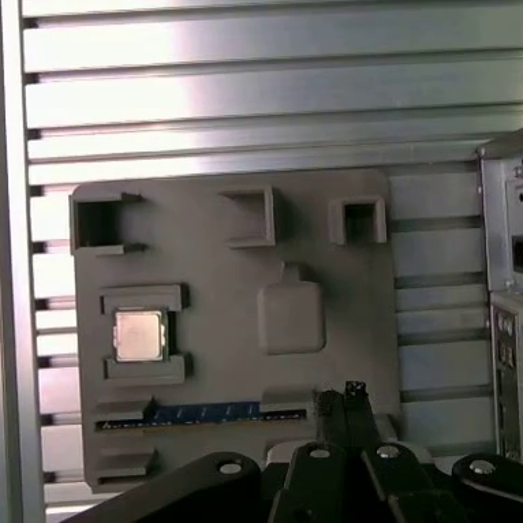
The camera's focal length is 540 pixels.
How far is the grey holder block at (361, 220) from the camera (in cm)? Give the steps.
True size ~ 3.6 cm
Edge pixels: (330, 222), (386, 219)
Size in the image = sqrt((386 - 330)**2 + (222 - 219)**2) = 56 px
Distance from the camera = focal length * true size / size in the image = 540 * 3.6 / 56 = 34.7 cm
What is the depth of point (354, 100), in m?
0.387
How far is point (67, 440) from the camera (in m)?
0.374
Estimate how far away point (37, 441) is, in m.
0.374
